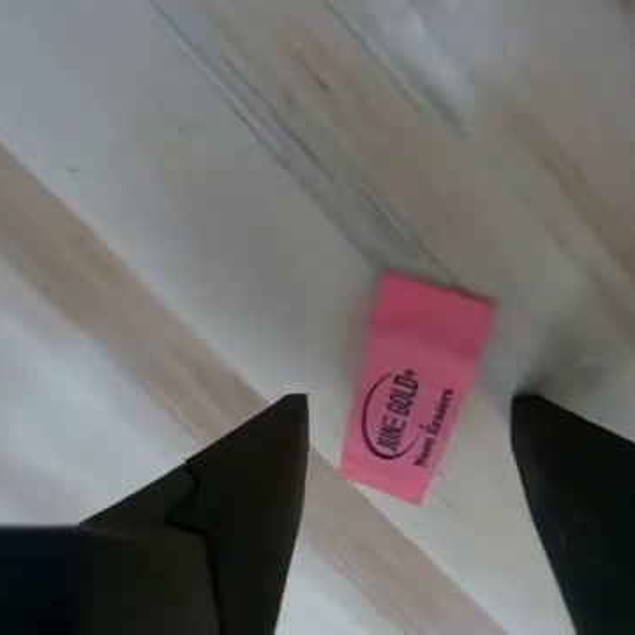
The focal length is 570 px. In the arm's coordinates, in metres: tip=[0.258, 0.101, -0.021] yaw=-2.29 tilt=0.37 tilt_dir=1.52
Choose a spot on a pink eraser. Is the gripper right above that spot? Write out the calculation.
Pink eraser: at (429, 323)
Going straight down, the gripper lands at: (421, 411)
Gap right in the picture ≈ 0.000 m
Gap up in the picture ≈ 0.020 m
Picture right, in the arm's axes = (cos(yaw), sin(yaw)) = (cos(-2.29), sin(-2.29)) = (-0.659, -0.752)
Picture up, in the arm's axes = (-sin(yaw), cos(yaw)) = (0.752, -0.659)
Move = gap right * picture right + gap up * picture up = 0.000 * (-0.659, -0.752) + 0.020 * (0.752, -0.659) = (0.015, -0.013) m
New position = tip + move = (0.258, 0.101) + (0.015, -0.013) = (0.273, 0.088) m
Distance to move = sqrt(0.015^2 + (-0.013)^2) = 0.01985 m
Lined up (within 0.02 m)? 0.01985 < 0.02, so yes
